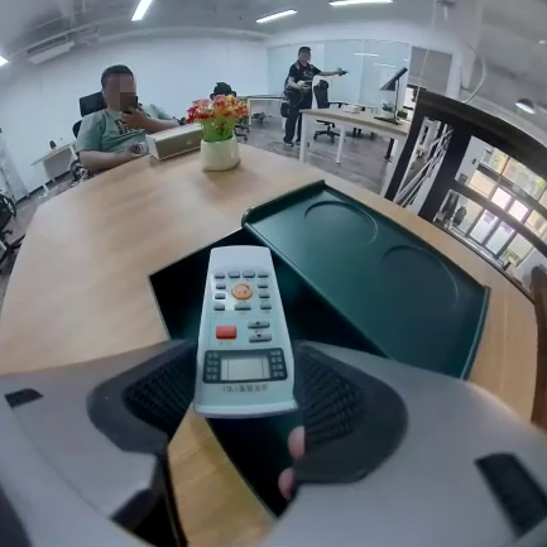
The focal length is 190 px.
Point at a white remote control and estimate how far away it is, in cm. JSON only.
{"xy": [244, 359], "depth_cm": 9.4}
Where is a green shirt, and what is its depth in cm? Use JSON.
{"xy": [101, 133], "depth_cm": 79.4}
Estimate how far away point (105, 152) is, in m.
0.834
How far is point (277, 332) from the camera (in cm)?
10.2
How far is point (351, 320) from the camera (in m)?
0.128
